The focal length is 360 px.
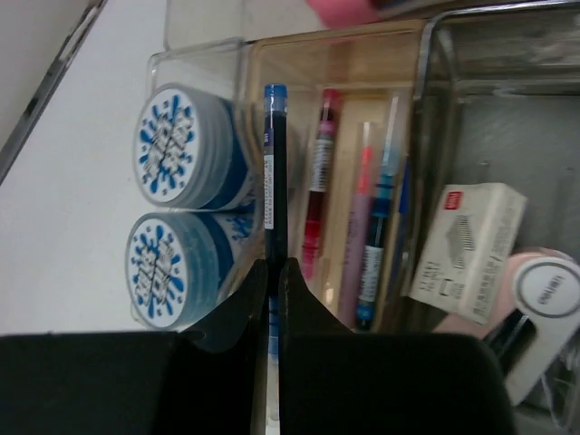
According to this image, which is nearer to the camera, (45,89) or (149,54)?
(149,54)

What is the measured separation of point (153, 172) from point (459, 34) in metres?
0.153

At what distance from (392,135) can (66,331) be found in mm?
418

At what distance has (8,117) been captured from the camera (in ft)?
1.561

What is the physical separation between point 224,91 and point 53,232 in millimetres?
354

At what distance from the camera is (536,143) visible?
158 mm

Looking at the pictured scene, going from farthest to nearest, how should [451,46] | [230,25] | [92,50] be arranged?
[92,50] > [230,25] > [451,46]

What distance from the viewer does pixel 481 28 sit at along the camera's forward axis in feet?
0.391

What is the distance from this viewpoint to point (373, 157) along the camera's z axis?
0.198 m

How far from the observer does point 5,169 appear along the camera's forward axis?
0.502 metres

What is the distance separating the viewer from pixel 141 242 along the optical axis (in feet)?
0.652

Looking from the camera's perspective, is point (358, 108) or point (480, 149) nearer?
point (480, 149)

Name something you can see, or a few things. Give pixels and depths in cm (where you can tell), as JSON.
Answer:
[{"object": "blue-capped pen", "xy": [275, 172], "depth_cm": 12.1}, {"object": "clear tray", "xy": [203, 50]}]

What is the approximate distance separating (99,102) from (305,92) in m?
0.255

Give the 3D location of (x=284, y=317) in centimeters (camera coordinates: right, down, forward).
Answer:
(-0.2, 2.4, 8.7)

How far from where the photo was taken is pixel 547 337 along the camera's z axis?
0.134 metres

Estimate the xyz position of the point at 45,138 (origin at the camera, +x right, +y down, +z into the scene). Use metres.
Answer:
(-0.299, -0.099, 0.430)

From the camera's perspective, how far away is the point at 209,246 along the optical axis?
184 millimetres
